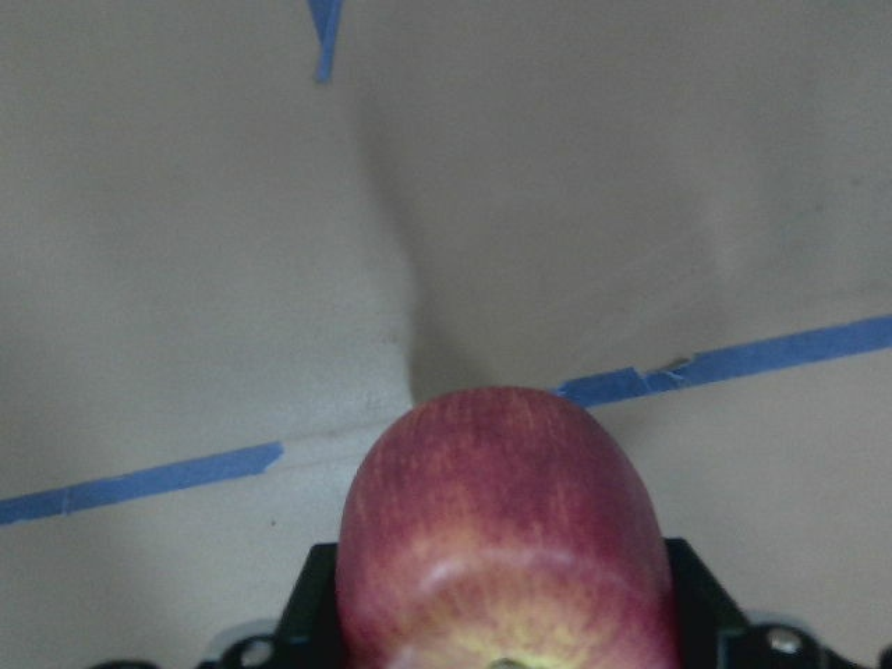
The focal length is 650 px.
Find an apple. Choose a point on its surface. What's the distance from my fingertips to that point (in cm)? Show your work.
Where the fingertips would meet: pixel (496, 568), depth ≈ 16.0 cm
Apple: pixel (499, 544), depth ≈ 12.6 cm
Forward = object depth − fingertip depth = 12.6 − 16.0 = -3.4 cm
Right of the fingertips ≈ -0.2 cm
Down from the fingertips ≈ -1.7 cm
Total distance = √(forward² + right² + down²) = √((-3.4)² + (-0.2)² + (-1.7)²) = 3.8 cm
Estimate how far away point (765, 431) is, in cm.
19.8
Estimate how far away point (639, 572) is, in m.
0.129
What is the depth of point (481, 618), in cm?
11.5
